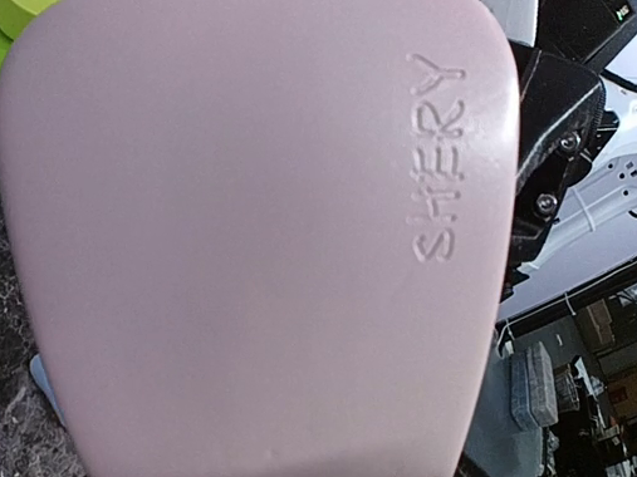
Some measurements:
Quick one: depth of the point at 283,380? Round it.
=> roughly 2 in
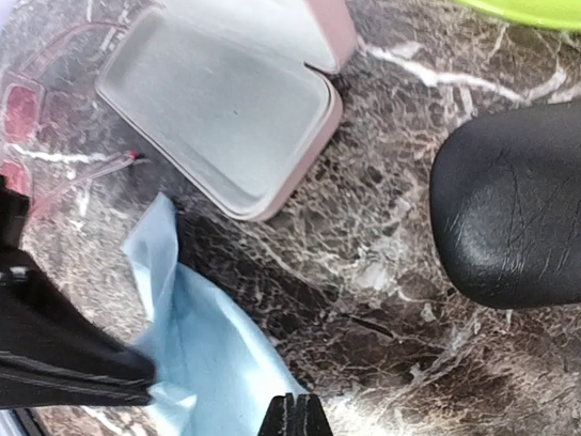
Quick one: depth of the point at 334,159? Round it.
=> roughly 6 in
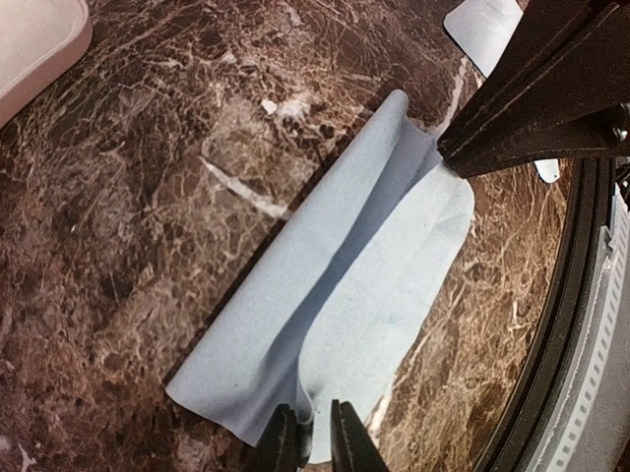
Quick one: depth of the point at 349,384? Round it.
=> roughly 4 in
